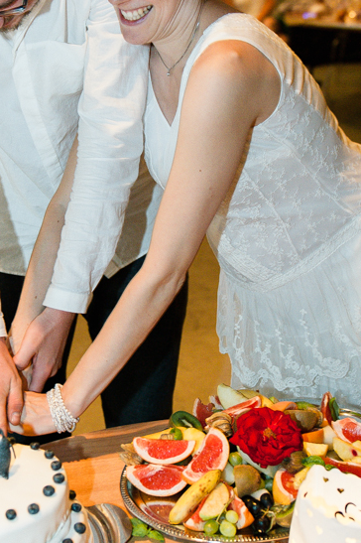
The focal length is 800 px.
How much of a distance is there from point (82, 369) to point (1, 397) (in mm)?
161

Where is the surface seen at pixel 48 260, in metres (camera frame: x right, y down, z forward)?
(-0.30, -0.02, 1.82)

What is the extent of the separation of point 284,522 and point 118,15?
3.21ft

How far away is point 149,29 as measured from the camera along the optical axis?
1.54 meters

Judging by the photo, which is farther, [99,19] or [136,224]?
[136,224]

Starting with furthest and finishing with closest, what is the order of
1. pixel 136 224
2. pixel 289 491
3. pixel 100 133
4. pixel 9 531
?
pixel 136 224 > pixel 100 133 > pixel 289 491 > pixel 9 531

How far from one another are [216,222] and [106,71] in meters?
0.40

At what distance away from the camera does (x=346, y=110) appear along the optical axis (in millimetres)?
8229

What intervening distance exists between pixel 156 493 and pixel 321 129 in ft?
2.70

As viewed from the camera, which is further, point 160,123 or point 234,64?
point 160,123

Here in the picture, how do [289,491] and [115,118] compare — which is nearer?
[289,491]

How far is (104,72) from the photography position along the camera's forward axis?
5.50 ft

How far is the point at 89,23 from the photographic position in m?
1.71

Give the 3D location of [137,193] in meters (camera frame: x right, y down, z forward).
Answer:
(-0.11, -0.20, 1.99)

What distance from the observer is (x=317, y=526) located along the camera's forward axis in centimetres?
107

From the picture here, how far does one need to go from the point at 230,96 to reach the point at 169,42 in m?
0.26

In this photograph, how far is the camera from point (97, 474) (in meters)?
1.45

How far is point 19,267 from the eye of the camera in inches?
79.4

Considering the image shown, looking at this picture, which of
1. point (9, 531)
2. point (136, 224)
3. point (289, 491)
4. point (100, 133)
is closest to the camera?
point (9, 531)

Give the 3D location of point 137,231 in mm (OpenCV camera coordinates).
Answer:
(-108, -99, 2005)

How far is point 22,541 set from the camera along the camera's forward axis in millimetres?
1089

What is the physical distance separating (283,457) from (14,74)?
987mm

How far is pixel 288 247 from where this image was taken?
1.75 m
